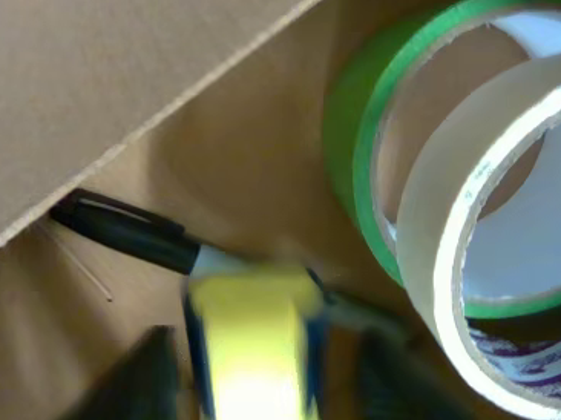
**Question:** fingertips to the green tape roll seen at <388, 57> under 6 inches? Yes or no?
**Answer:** Yes.

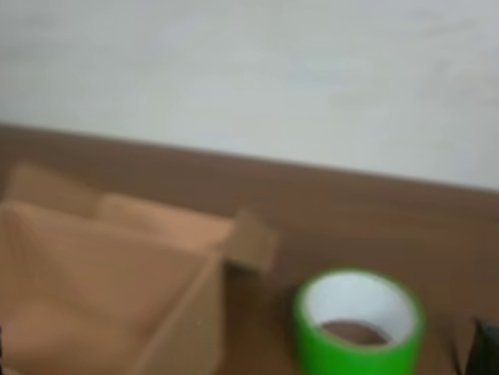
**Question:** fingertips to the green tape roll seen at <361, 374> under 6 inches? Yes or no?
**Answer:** No.

